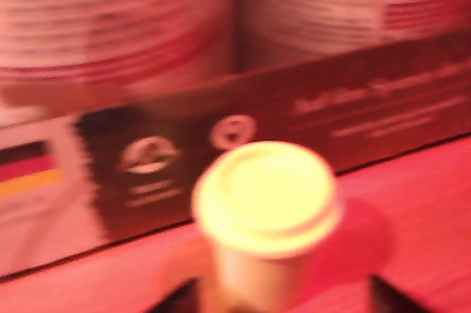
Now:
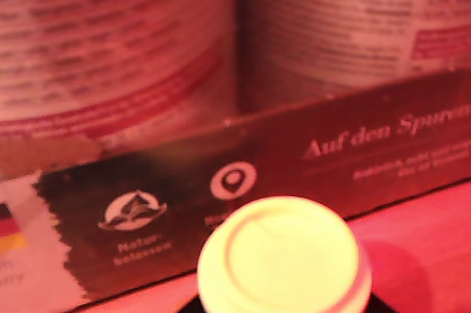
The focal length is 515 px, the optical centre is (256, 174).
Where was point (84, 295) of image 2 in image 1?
[105, 234]
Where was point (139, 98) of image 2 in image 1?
[159, 53]
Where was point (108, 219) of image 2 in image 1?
[129, 161]
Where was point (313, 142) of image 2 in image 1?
[298, 99]
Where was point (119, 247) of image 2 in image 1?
[138, 189]
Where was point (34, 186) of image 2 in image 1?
[72, 125]
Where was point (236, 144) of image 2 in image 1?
[234, 98]
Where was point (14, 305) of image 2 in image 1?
[45, 240]
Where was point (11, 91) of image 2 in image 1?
[59, 41]
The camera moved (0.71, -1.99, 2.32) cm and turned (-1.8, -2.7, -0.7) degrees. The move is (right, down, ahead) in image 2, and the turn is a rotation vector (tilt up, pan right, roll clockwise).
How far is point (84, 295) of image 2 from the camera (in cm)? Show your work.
Same point in image 1: (105, 234)
Lens distortion: small
Without the rotation = (105, 234) rotated by (1.8, 2.7, 0.7) degrees = (131, 215)
Disparity in y = 215 − 295 = -80 px
Pixels from centre = 215 − 174 = 41 px
Depth = (focal length × move down − pixels from centre × move ahead) / disparity = (515 × (-1.99) − 41 × 2.32) / (-80) = (-1024.85 − 95.12) / (-80) = -1119.97 / (-80) = 14.0 cm
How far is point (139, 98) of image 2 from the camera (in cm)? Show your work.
Same point in image 1: (159, 53)
Lens distortion: small
Without the rotation = (159, 53) rotated by (1.8, 2.7, 0.7) degrees = (185, 36)
Disparity in y = 36 − 98 = -62 px
Pixels from centre = 36 − 174 = -138 px
Depth = (focal length × move down − pixels from centre × move ahead) / disparity = (515 × (-1.99) − (-138) × 2.32) / (-62) = (-1024.85 − (-320.16)) / (-62) = -704.69 / (-62) = 11.4 cm
